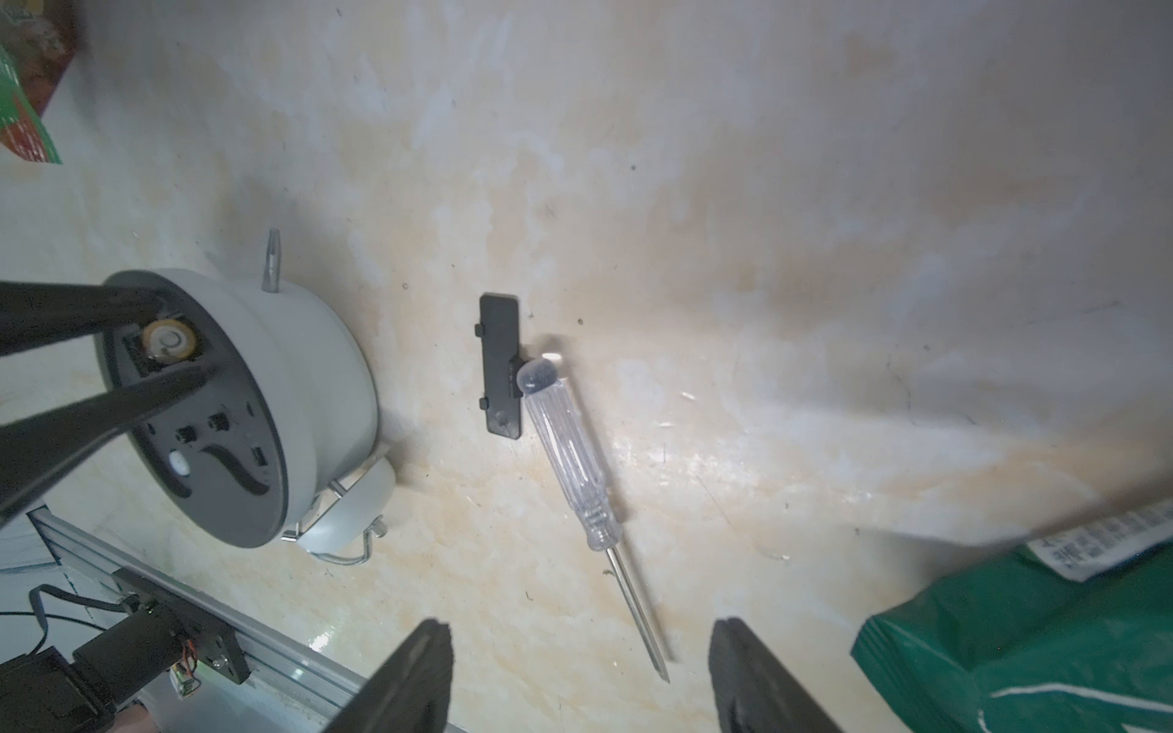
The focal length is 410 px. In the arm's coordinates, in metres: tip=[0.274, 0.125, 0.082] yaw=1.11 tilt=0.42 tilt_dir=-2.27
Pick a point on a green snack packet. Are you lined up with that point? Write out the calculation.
Green snack packet: at (1032, 645)
Spot straight below the gripper: (656, 470)
Offset right in the picture: about 0.101 m
Offset up in the picture: about -0.010 m
Picture right, in the arm's axes = (cos(yaw), sin(yaw)) = (cos(1.11), sin(1.11)) = (0.445, 0.896)
Picture up, in the arm's axes = (-sin(yaw), cos(yaw)) = (-0.896, 0.445)
Move = offset right * picture right + offset up * picture up = 0.101 * (0.445, 0.896) + (-0.010) * (-0.896, 0.445) = (0.054, 0.086) m
Target = tip + move = (0.274, 0.125) + (0.054, 0.086) = (0.328, 0.211) m
Distance to move = sqrt(0.054^2 + 0.086^2) = 0.102 m
Lined up (within 0.02 m)? 0.102 >= 0.02, so no
